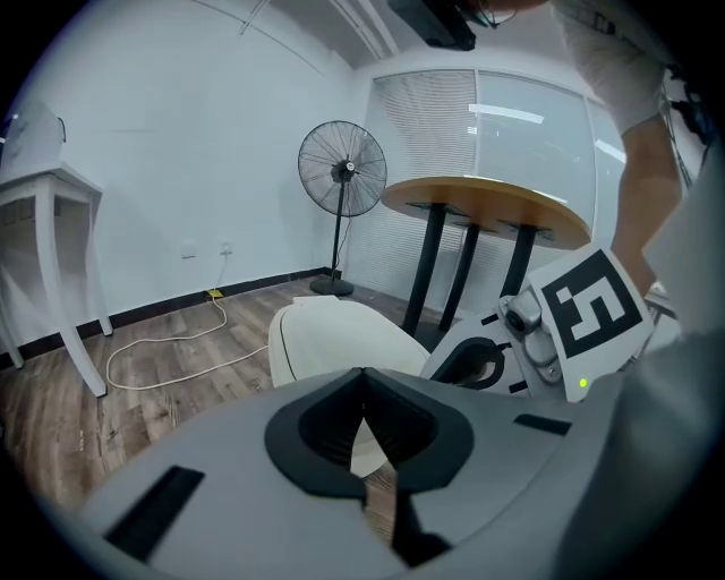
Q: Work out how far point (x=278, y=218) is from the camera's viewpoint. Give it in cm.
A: about 132.2 cm
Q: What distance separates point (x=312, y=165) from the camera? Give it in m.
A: about 1.146 m
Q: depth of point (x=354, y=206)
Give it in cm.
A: about 139.2 cm
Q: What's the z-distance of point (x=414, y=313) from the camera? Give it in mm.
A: about 901 mm
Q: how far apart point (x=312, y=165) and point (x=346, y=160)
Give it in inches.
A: about 11.2 in
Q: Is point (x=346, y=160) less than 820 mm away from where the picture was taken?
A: no
